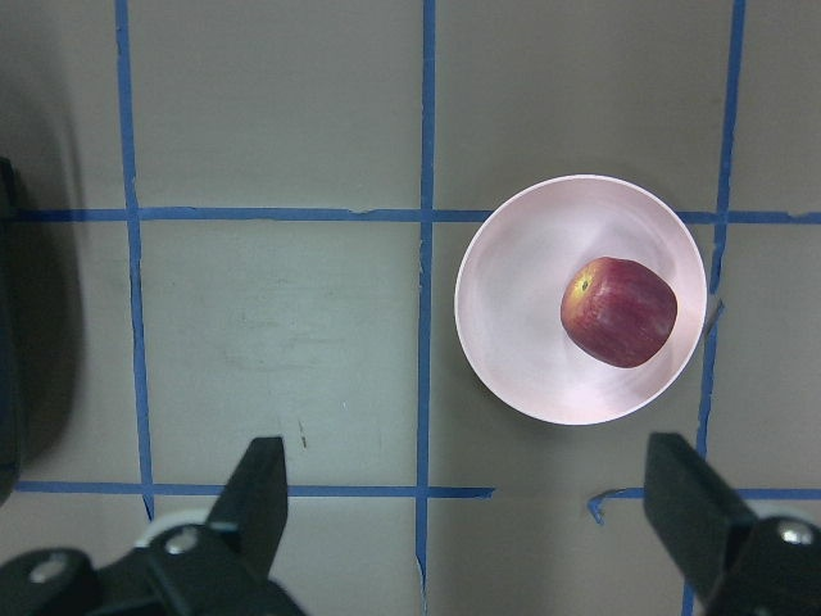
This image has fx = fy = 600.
[request] Relative to the gripper, is the pink plate at (568, 221) positioned on the left or the right in this image?
[reply] Right
[request] Does the hand show up to the right of the apple in the frame?
[reply] No
[request] Which vertical image direction gets the gripper out of the way of the pink plate at (568, 221)?
[reply] Down
